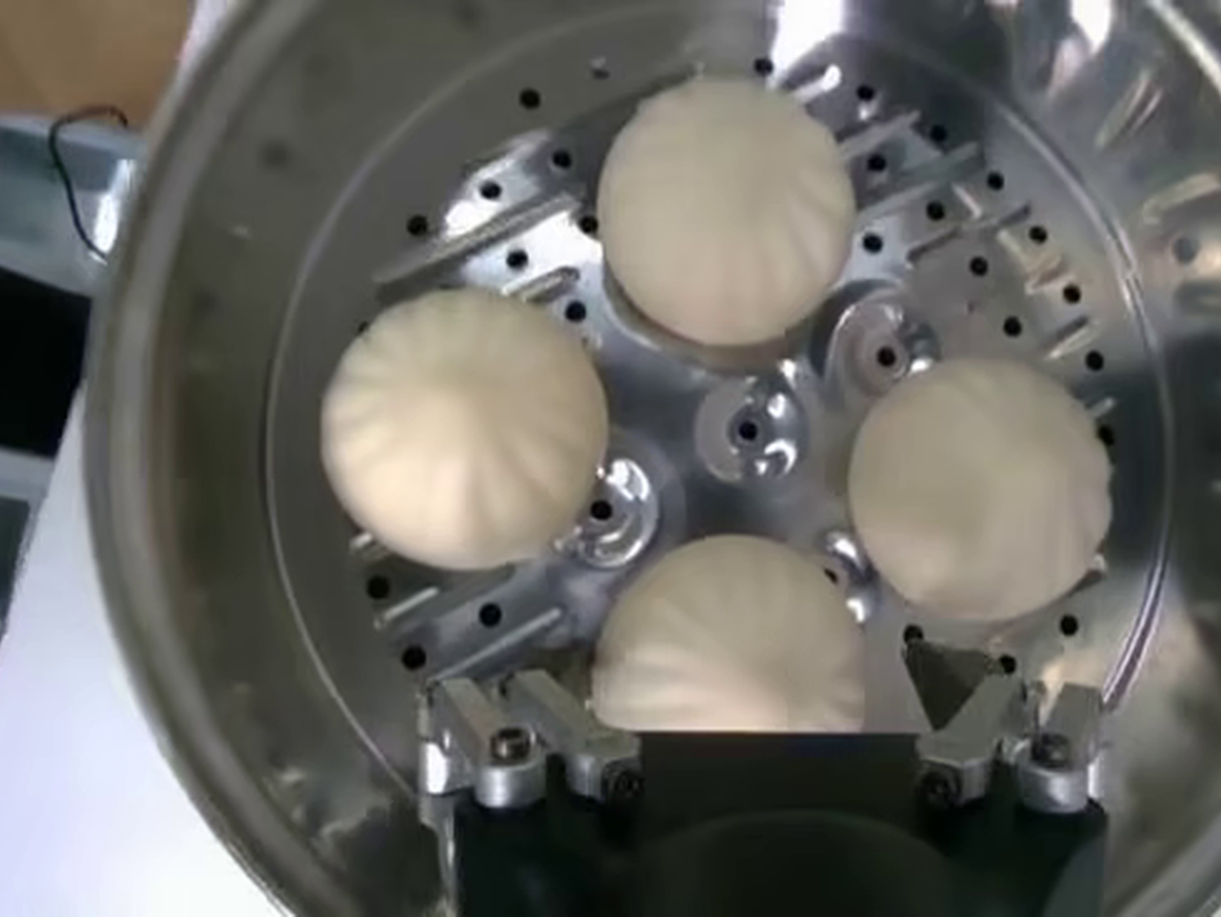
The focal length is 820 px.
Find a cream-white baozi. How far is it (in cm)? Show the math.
Pixel: (464, 402)
Edge pixels: (329, 384), (596, 473)
Size in pixels = √((596 - 329)² + (473 - 384)²) = 281 px
Physical size ≈ 7.4 cm
Depth = focal length × physical size / size in pixels = 820 × 7.4 / 281 = 21.6 cm
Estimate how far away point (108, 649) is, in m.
0.366
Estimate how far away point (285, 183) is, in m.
0.219
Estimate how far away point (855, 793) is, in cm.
14.9
